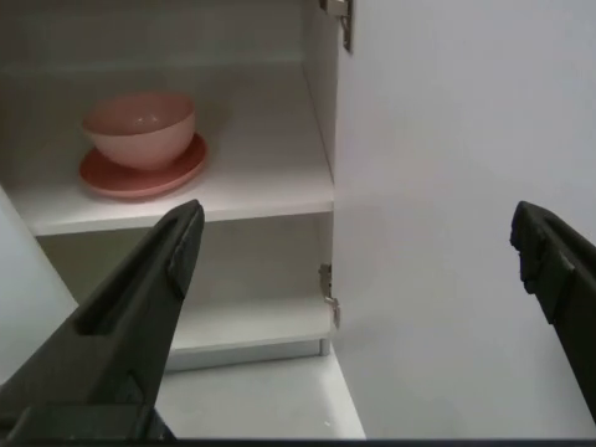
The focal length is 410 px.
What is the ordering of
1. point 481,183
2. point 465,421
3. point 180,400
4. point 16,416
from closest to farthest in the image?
point 16,416
point 481,183
point 465,421
point 180,400

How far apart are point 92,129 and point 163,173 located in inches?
4.17

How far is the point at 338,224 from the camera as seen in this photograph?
50.3 cm

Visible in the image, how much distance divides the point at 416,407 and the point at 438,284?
147 mm

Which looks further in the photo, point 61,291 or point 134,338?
point 61,291

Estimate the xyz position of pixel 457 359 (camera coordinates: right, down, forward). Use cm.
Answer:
(10.5, 9.0, 25.9)

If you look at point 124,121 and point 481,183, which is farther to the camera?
point 124,121

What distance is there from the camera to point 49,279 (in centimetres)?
54.1

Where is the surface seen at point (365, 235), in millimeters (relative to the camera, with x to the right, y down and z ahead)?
(68, 12, 400)

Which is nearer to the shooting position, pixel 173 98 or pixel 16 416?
pixel 16 416

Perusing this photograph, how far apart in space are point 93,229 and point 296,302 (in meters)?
0.358

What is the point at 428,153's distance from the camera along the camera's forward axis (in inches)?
9.58

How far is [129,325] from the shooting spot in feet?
0.264

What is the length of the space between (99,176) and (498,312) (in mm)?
497

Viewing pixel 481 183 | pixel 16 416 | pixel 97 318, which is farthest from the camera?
pixel 481 183

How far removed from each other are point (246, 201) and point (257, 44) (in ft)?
1.551

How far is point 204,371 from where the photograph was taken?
0.776 m

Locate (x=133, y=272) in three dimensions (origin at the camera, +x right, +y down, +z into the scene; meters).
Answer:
(-0.037, 0.011, 0.095)

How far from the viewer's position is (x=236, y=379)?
761 millimetres

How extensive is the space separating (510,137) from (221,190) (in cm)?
40.6

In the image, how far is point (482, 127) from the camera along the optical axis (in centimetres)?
18.9

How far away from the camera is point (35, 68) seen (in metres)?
0.828

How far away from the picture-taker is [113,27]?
79.6cm
